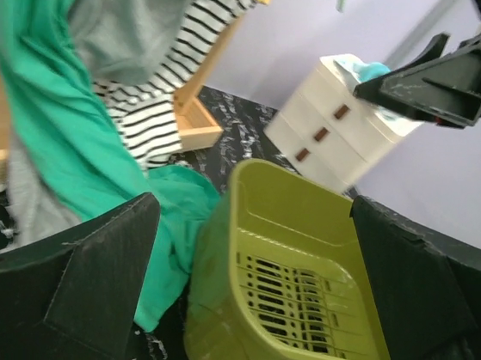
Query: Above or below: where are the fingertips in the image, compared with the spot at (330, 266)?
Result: above
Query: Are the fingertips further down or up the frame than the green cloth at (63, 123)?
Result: down
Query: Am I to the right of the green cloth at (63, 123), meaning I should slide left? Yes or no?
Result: yes
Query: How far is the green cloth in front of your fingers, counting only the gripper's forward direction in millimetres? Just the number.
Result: 213
